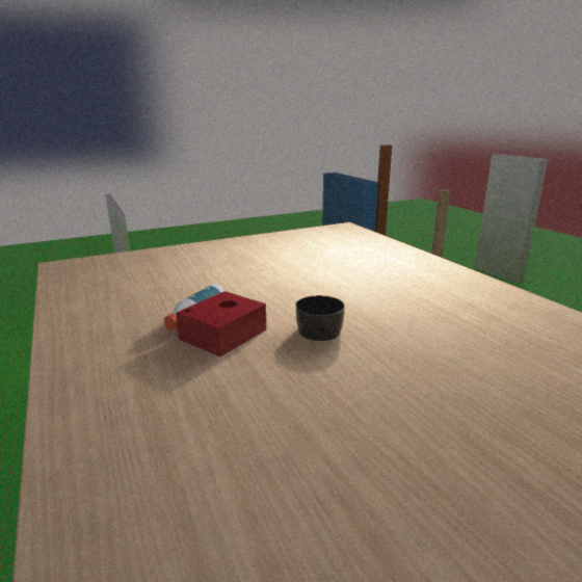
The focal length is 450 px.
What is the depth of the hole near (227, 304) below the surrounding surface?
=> 0.9 cm.
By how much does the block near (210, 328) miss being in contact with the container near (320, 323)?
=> 5.7 cm.
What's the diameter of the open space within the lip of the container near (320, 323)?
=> 9.1 cm.
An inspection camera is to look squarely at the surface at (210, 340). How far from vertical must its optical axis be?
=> 90°.
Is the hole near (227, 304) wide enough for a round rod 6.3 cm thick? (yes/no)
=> No.
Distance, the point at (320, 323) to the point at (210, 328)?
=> 19.8 cm.
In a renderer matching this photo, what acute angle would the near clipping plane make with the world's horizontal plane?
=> 68°.
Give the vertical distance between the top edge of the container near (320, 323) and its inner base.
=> 5.0 cm.
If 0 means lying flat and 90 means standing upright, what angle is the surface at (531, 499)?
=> 0°.
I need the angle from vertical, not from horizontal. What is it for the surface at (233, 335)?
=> 0°.
